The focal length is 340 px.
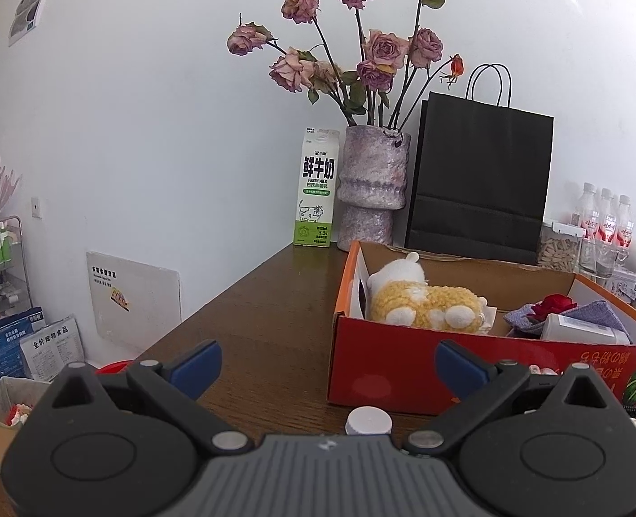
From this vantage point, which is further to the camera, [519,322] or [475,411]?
[519,322]

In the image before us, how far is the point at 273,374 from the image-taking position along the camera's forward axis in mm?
251

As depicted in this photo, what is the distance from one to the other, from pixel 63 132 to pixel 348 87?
1.014 meters

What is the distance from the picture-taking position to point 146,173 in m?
0.818

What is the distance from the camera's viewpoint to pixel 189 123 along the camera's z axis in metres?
0.754

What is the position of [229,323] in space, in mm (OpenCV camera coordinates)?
(-89, 65, 324)

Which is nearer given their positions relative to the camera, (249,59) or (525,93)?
(525,93)

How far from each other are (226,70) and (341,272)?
22.53 inches

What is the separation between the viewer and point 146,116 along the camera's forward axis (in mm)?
777

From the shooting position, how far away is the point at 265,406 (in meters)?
0.213

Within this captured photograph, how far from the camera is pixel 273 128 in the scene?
28.01 inches

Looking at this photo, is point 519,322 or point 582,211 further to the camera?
point 582,211

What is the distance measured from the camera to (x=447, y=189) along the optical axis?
1.831ft

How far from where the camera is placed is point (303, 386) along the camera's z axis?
240mm

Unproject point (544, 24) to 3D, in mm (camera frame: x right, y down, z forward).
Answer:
(514, -542, 493)

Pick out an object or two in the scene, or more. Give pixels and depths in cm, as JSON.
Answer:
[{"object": "brown table", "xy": [250, 331], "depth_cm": 31.2}, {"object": "purple knit cloth", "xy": [596, 311], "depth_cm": 20.6}, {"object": "pale plastic bottle", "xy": [578, 329], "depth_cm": 20.5}, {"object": "yellow-and-white plush toy", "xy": [421, 305], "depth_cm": 27.3}]

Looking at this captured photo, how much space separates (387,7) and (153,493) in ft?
2.697

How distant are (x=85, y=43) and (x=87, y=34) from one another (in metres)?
0.034
